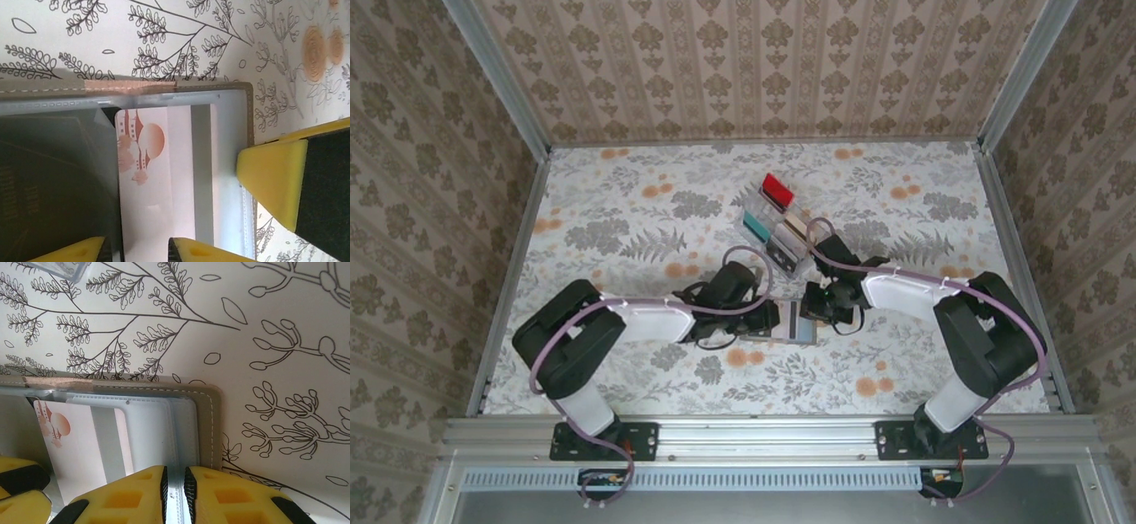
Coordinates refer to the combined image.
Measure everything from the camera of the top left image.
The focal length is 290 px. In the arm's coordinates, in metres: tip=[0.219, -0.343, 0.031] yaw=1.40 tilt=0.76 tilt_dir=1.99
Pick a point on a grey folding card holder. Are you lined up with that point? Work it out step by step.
Grey folding card holder: at (7, 204)
Where the gripper would land, going straight down: (114, 237)
Offset right in the image ≈ -0.037 m
Offset up in the image ≈ 0.018 m
Image right, in the arm's axes = (cos(yaw), sin(yaw)) = (cos(1.40), sin(1.40)) = (0.170, 0.985)
Image up, in the arm's axes = (-sin(yaw), cos(yaw)) = (-0.985, 0.170)
Move = offset right * image right + offset up * image up = -0.037 * (0.170, 0.985) + 0.018 * (-0.985, 0.170) = (-0.024, -0.033) m
Goal = tip + move = (0.219, -0.343) + (-0.024, -0.033) = (0.195, -0.376) m
Distance to move = sqrt((-0.024)^2 + (-0.033)^2) = 0.041 m
Lined up (within 0.02 m)? 0.041 >= 0.02, so no
